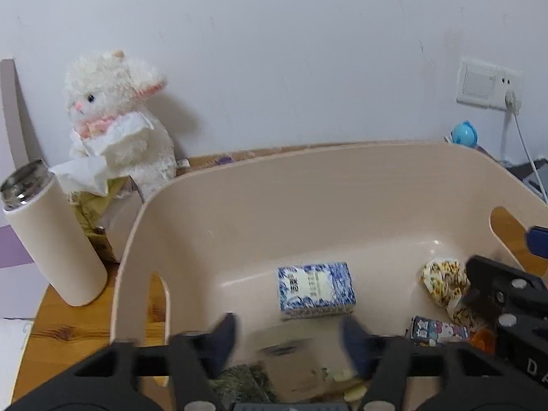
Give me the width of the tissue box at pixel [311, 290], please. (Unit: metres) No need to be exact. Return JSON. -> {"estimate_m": 0.06}
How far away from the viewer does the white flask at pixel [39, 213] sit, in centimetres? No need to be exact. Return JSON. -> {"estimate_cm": 20}
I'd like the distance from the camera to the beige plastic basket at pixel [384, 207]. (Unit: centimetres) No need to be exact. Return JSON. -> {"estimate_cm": 28}
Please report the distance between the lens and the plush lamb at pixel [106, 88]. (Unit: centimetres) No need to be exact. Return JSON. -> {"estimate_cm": 30}
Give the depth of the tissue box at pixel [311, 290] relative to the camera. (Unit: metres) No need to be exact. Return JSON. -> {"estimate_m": 0.25}
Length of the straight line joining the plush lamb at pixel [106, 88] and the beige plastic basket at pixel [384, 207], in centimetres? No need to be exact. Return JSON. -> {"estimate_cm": 36}
